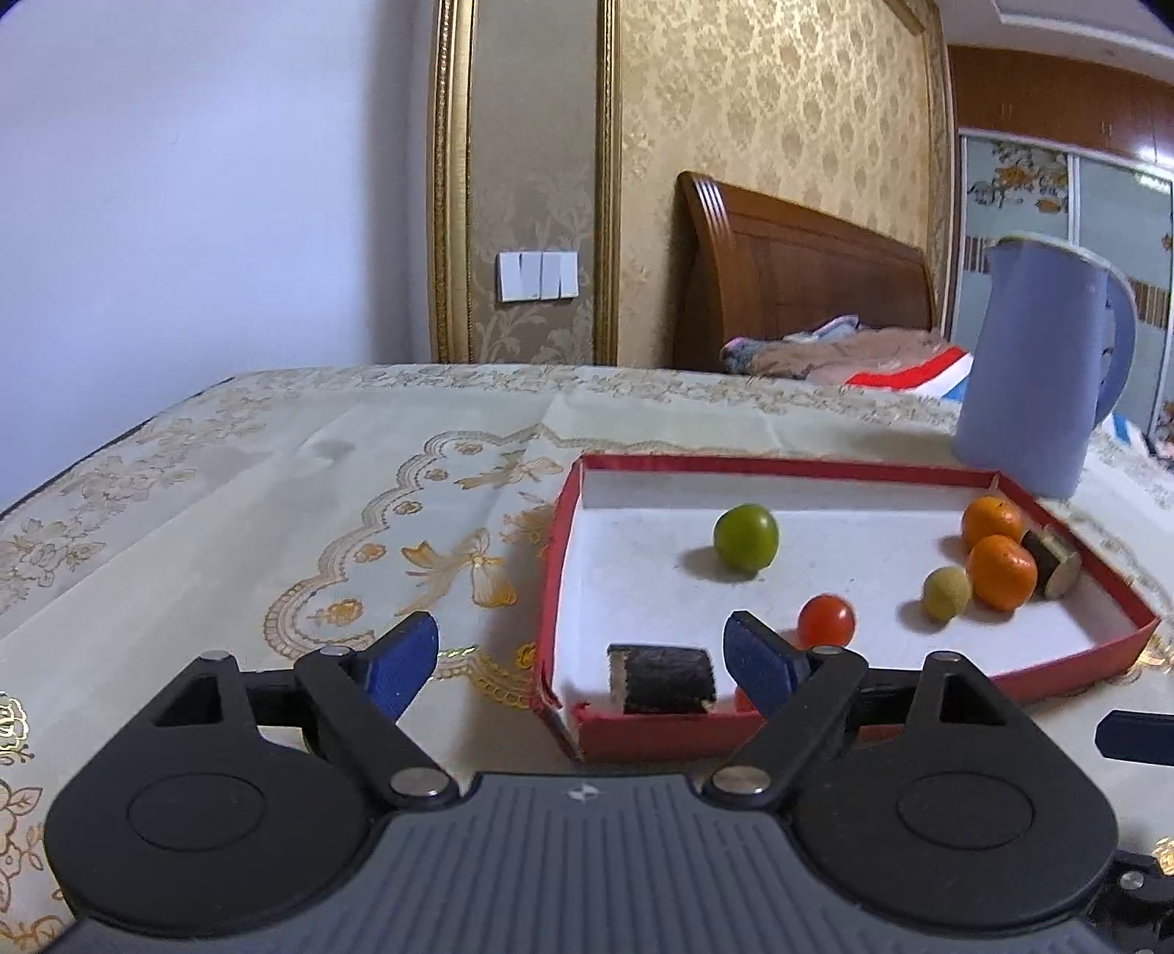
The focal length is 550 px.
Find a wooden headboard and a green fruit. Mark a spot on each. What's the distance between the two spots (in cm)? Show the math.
Wooden headboard: at (800, 272), depth ~ 139.5 cm
Green fruit: at (745, 536), depth ~ 26.4 cm
Difference across the image ~ 84.0 cm
Depth difference = 139.5 - 26.4 = 113.1 cm
Total distance = sqrt(difference across the image**2 + depth difference**2) = sqrt(84.0**2 + 113.1**2) = 140.9 cm
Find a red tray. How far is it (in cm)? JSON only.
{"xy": [734, 463], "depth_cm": 32.5}
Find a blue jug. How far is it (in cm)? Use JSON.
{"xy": [1043, 368], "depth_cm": 34.6}
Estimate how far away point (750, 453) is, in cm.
43.0
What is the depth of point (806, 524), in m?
0.318
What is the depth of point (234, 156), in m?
0.616
